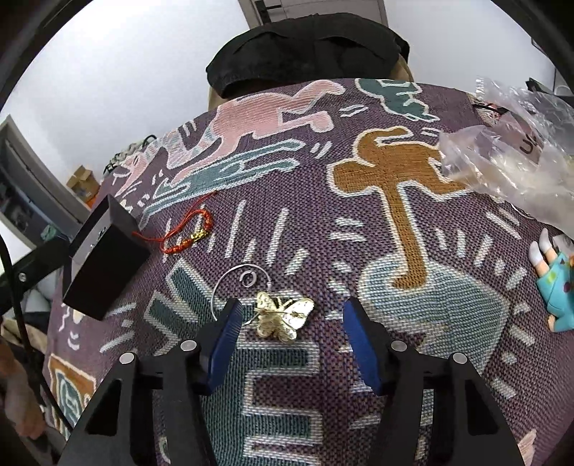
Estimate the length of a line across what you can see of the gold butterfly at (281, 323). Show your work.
True span ≈ 2.5 cm
Endpoints: (279, 339), (285, 301)
Span in the image = sqrt((285 - 279)^2 + (339 - 301)^2) = 38 px
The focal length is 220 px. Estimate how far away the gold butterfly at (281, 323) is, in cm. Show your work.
Depth = focal length * true span / span in the image = 220 * 2.5 / 38 = 14.5 cm
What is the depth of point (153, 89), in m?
1.08
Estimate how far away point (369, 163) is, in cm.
18.9
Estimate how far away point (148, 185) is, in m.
0.30
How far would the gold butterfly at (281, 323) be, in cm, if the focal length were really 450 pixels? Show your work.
Depth = focal length * true span / span in the image = 450 * 2.5 / 38 = 29.6 cm
